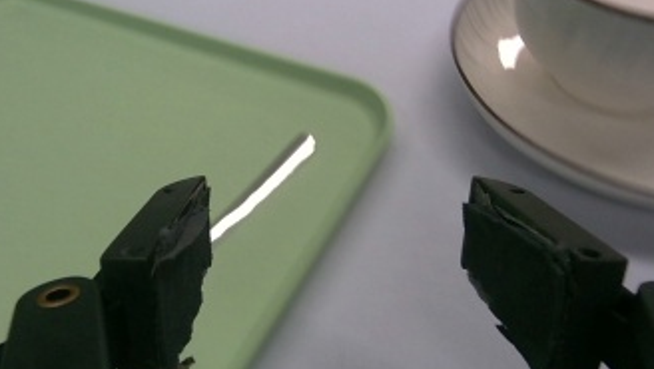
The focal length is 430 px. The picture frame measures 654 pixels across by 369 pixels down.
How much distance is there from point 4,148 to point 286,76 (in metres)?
0.172

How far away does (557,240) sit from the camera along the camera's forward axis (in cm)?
7.5

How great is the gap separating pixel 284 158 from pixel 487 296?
14.5cm

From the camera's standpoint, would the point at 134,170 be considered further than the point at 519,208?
Yes

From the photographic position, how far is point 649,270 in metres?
0.178

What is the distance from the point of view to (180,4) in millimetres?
322

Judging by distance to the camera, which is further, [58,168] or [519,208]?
[58,168]

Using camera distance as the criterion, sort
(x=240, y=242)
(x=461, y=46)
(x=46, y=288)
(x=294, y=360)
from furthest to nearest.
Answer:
1. (x=461, y=46)
2. (x=240, y=242)
3. (x=294, y=360)
4. (x=46, y=288)

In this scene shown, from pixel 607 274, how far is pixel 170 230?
7.2cm

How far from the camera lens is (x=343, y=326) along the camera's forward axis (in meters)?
0.171

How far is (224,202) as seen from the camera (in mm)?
208

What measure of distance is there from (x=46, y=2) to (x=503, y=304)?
39.6 cm

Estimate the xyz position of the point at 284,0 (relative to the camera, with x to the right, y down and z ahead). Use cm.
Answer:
(-3.1, -13.3, 31.1)

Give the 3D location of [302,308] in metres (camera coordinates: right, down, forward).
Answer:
(-0.010, 0.050, 0.176)

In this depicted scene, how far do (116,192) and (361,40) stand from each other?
0.171 metres

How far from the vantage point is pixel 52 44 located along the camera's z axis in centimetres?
30.1

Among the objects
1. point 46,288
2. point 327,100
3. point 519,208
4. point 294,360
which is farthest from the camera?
point 327,100

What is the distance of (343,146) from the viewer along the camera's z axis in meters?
0.221

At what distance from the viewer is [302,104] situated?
24.1 centimetres

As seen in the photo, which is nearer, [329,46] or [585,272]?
[585,272]

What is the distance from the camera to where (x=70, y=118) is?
25.3 cm

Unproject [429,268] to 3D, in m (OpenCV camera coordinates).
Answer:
(0.042, 0.035, 0.183)

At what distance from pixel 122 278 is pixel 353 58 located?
224 mm
